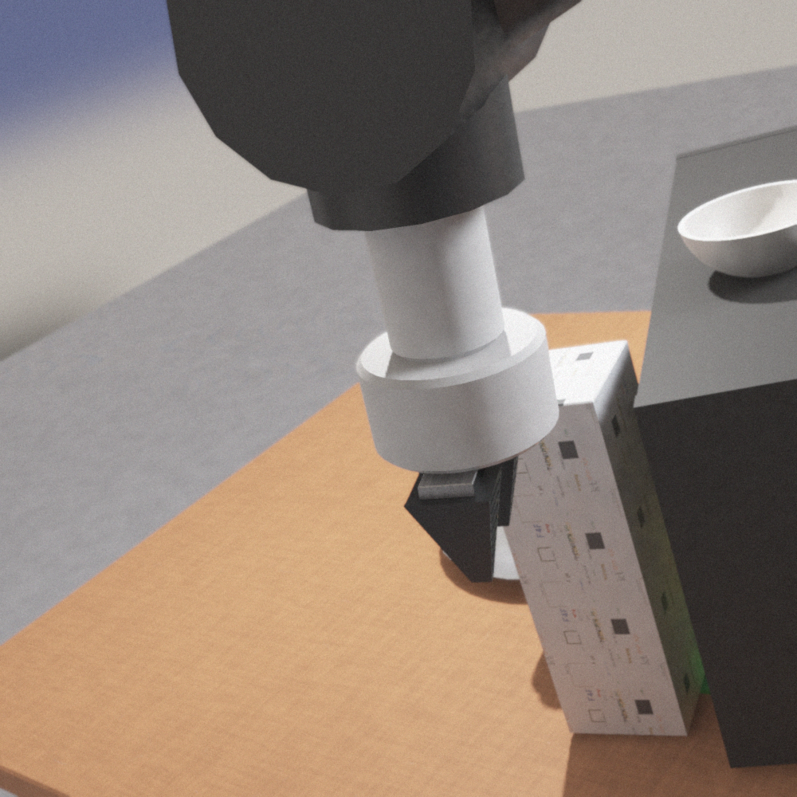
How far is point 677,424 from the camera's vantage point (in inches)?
21.91

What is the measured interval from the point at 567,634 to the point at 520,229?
386.3cm

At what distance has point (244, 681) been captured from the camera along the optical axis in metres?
0.862

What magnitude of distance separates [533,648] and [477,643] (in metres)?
0.043

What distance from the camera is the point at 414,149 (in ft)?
1.265

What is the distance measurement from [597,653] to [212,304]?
4305 mm

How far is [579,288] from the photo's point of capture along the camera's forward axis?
12.029ft

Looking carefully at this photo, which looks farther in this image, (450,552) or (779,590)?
(779,590)

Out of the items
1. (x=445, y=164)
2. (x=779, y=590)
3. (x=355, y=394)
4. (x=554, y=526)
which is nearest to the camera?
(x=445, y=164)

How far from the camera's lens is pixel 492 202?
4912 millimetres

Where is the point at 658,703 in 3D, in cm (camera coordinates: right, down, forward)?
(14.1, 16.5, 66.3)

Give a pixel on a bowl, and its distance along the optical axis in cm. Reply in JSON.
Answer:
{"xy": [743, 221], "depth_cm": 69.5}

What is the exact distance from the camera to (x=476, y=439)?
451 mm

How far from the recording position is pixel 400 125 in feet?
1.257

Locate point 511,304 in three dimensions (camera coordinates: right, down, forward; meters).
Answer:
(0.343, -0.287, 3.728)

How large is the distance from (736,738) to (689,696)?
0.053 meters

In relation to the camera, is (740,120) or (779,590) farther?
(740,120)

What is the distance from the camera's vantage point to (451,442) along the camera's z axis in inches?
17.80
